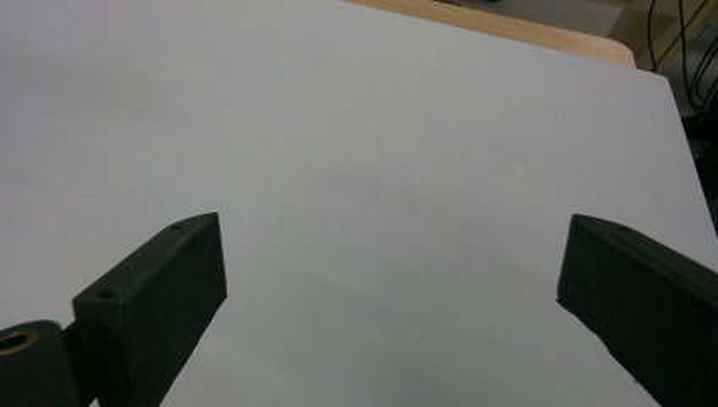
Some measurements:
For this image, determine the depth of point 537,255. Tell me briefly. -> Point 537,255 sits 175 mm from the camera.
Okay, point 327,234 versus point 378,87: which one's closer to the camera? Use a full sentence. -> In the depth comparison of point 327,234 and point 378,87, the closer one is point 327,234.
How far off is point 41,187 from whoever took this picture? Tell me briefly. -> Judging by eye, point 41,187 is 187 mm from the camera.
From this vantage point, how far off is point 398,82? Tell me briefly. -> From the lens, point 398,82 is about 262 mm away.
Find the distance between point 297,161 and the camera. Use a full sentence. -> The estimated depth of point 297,161 from the camera is 206 mm.
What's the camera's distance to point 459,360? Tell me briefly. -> The camera sees point 459,360 at a depth of 142 mm.
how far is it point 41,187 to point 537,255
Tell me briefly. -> Point 41,187 and point 537,255 are 250 mm apart.
